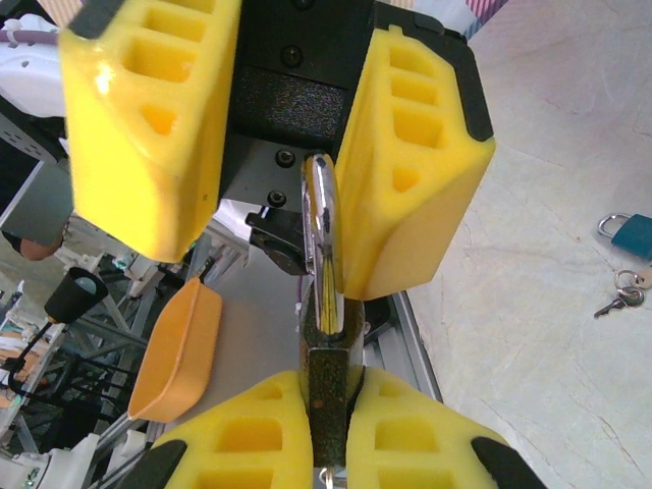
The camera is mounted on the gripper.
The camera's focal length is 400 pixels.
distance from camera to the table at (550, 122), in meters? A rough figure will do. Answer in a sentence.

The table at (550, 122) appears at a camera distance of 0.37 m.

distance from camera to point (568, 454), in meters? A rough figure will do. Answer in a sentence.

Point (568, 454) appears at a camera distance of 0.23 m.

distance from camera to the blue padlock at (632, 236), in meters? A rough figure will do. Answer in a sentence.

The blue padlock at (632, 236) appears at a camera distance of 0.25 m.

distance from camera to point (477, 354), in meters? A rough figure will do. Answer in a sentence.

Point (477, 354) appears at a camera distance of 0.31 m.

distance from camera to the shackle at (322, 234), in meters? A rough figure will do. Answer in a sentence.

The shackle at (322, 234) appears at a camera distance of 0.06 m.

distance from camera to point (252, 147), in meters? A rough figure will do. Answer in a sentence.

Point (252, 147) appears at a camera distance of 0.13 m.

